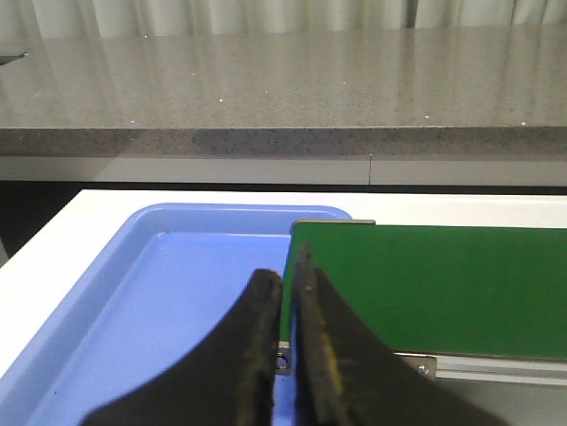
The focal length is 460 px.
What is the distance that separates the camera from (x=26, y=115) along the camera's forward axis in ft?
2.270

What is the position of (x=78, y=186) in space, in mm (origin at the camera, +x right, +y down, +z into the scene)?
(-305, -41, 697)

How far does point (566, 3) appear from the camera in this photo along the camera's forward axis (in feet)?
3.243

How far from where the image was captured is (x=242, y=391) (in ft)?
0.209

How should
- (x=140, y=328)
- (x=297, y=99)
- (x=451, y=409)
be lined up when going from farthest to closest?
(x=297, y=99), (x=140, y=328), (x=451, y=409)

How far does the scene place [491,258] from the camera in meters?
0.385

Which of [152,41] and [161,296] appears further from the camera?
[152,41]

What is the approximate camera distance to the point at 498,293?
1.146 feet

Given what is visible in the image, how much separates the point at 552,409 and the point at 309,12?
38.55 inches

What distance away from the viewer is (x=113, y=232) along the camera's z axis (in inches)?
22.91

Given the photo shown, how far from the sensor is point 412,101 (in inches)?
25.23

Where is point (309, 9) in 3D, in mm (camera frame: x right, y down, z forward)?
(61, -482, 1084)

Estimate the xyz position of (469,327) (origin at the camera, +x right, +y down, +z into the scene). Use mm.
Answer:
(128, 78, 325)

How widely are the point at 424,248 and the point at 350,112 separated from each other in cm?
27.9

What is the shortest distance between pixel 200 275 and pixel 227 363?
43.0 centimetres

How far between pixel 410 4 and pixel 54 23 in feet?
2.924

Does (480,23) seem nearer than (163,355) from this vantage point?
No

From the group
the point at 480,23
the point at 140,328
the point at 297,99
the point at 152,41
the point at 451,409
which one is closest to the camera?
the point at 451,409

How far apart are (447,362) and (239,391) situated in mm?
279

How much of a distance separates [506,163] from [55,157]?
61.2cm

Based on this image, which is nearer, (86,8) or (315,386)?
(315,386)

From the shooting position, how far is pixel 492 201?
586 millimetres

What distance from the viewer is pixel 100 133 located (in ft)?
2.077
